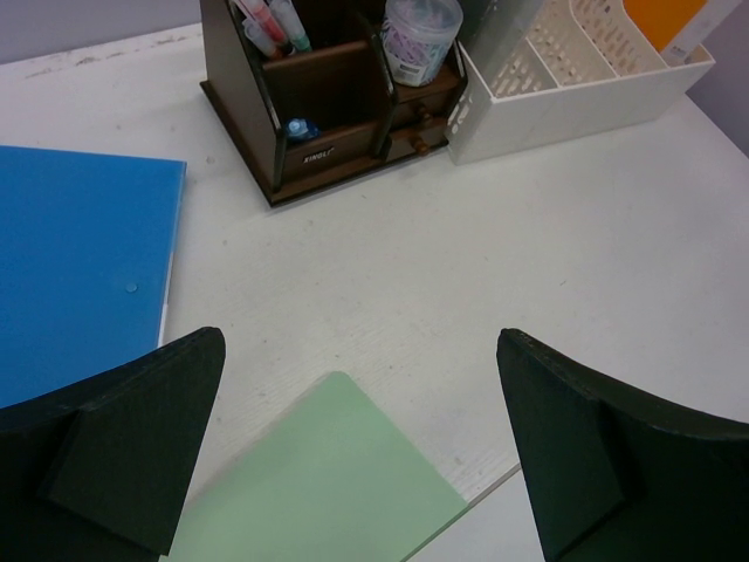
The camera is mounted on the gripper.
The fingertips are 8.2 inches off the table.
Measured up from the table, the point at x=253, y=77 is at 4.2 inches.
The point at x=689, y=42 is 3.4 inches above the table.
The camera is 13.7 inches above the table.
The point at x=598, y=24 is 1.9 inches above the table.
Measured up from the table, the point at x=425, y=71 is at 4.0 inches.
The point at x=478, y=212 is 0.0 inches above the table.
